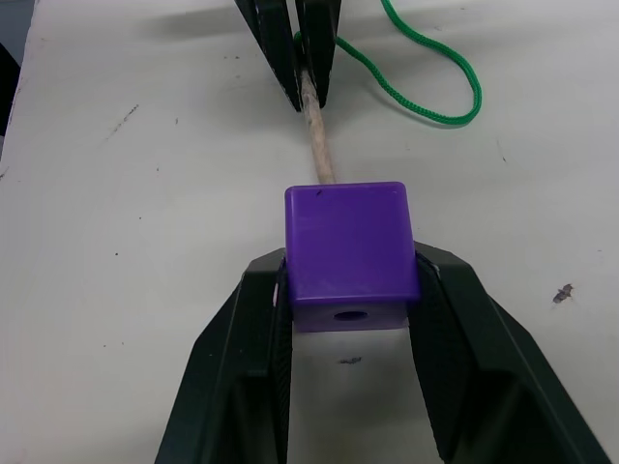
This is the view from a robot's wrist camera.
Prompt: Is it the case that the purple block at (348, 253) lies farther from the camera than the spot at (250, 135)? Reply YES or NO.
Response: NO

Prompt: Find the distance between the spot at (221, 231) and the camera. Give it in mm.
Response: approx. 113 mm

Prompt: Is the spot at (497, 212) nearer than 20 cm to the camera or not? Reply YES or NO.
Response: YES

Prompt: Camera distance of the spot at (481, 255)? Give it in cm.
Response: approx. 10.6 cm

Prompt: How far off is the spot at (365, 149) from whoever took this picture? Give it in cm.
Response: approx. 12.3 cm

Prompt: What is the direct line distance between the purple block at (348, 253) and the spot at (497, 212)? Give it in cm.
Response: approx. 5.8 cm

